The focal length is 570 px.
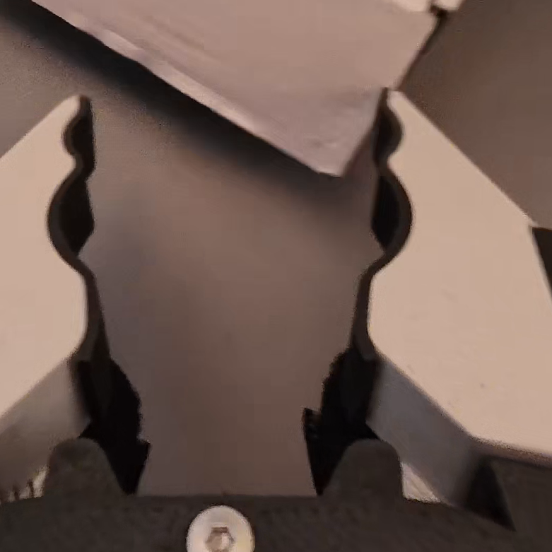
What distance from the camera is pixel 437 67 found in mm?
188

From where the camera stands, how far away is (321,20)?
0.139 m

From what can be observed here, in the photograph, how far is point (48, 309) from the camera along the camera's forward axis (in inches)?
3.07

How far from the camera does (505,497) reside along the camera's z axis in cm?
6.5

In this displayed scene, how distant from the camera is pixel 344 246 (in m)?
0.185

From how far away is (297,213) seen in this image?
184 millimetres
